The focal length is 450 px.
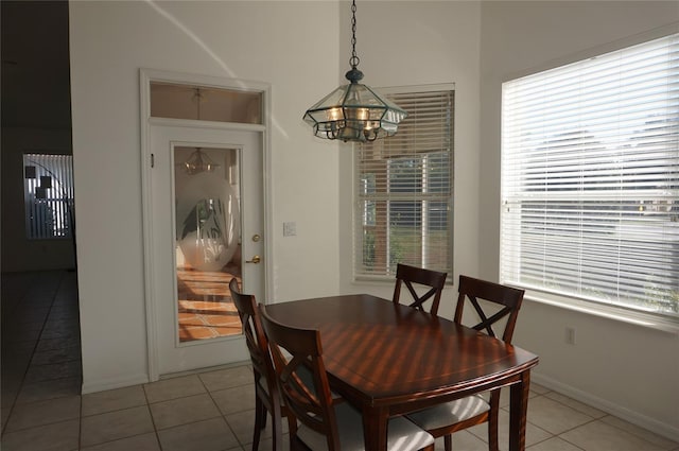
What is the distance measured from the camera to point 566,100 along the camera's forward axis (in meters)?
3.22

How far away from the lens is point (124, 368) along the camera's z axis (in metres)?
3.43

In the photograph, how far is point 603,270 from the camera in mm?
3035

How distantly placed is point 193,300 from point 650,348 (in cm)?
326

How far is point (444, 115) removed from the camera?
3939 mm

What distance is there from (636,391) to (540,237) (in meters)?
1.19

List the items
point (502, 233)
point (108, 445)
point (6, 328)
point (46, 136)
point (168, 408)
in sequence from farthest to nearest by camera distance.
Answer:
point (46, 136) → point (6, 328) → point (502, 233) → point (168, 408) → point (108, 445)

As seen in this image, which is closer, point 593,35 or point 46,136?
point 593,35

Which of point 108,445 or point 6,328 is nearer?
point 108,445

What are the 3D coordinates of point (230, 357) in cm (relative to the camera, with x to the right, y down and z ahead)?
(-93, 113, 387)

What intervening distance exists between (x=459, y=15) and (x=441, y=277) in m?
2.44

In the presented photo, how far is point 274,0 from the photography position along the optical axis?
12.5 feet

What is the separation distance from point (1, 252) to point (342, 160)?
8.05 meters

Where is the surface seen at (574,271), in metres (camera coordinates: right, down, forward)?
(1.68, 0.33, 3.22)

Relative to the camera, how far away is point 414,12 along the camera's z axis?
3.91 meters

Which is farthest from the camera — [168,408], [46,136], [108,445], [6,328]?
[46,136]

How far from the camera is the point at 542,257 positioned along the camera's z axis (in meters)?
3.46

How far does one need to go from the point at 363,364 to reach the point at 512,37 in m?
2.97

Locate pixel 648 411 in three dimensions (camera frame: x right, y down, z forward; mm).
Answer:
(1888, 1134, 2756)

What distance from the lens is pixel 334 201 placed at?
4.20 metres

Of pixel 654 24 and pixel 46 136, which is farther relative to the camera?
pixel 46 136

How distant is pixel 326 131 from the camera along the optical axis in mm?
2211

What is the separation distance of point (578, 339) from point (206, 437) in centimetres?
255
